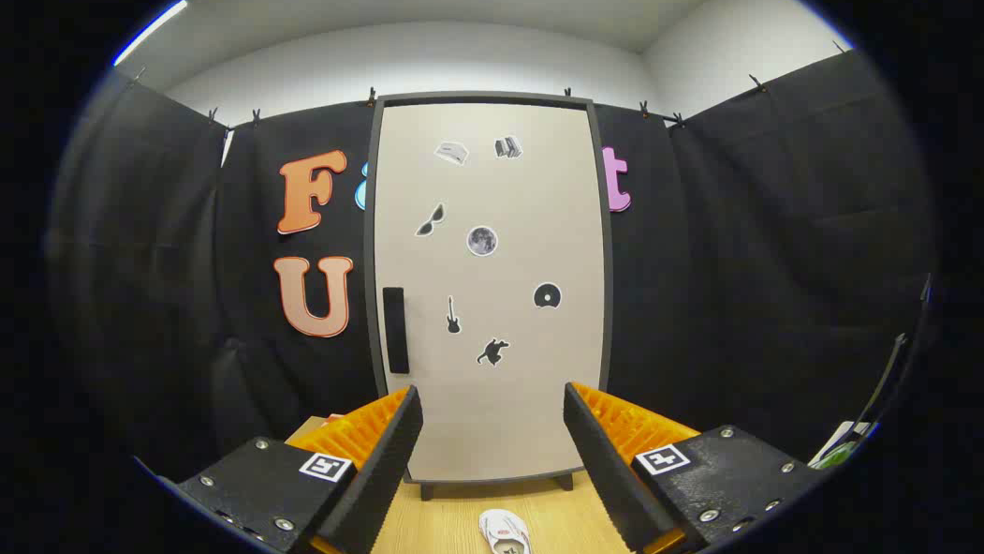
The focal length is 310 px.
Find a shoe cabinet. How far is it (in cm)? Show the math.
Position in the image: (490, 288)
Edge pixels: (367, 297), (611, 288)
Apparent size = sqrt((611 - 367)**2 + (297 - 288)**2) = 244 px
True size ~ 35.4 cm
Distance = focal length * true size / apparent size = 310 * 35.4 / 244 = 45.0 cm
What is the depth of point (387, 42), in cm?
105.6
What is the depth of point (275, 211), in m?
0.879
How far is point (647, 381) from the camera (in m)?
1.032
